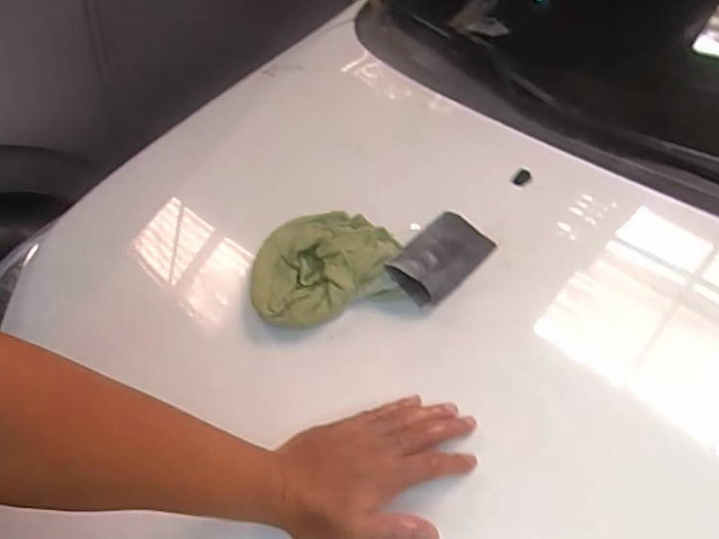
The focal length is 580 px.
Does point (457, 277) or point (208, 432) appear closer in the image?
point (208, 432)

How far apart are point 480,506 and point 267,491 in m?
0.177

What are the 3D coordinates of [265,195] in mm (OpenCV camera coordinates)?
(-157, -123, 956)

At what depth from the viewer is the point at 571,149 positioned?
2.541 ft

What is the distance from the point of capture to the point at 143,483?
35.7cm

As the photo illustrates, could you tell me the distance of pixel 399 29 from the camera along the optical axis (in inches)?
42.16

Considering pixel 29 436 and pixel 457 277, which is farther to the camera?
pixel 457 277

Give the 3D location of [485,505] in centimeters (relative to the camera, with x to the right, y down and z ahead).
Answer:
(10.1, 19.1, 47.6)

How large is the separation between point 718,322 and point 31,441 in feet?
7.670

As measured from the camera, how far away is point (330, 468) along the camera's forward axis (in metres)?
0.447

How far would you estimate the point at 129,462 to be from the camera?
0.349 m

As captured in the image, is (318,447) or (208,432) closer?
(208,432)

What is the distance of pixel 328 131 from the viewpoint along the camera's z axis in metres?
0.852

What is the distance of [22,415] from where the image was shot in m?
0.298

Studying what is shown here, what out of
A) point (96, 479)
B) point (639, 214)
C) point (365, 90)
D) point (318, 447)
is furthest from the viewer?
point (639, 214)

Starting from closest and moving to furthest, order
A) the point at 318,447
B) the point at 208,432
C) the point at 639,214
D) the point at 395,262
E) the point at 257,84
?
the point at 208,432 < the point at 318,447 < the point at 395,262 < the point at 257,84 < the point at 639,214

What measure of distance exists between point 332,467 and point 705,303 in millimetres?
2139

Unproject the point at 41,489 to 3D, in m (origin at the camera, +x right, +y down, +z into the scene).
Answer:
(-0.178, 0.123, 0.315)

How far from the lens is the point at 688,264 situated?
2.119 metres

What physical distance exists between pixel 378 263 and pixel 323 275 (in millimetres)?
59

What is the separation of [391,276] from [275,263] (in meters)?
0.134

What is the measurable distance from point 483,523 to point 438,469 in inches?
2.45

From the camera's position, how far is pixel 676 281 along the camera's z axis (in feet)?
7.166
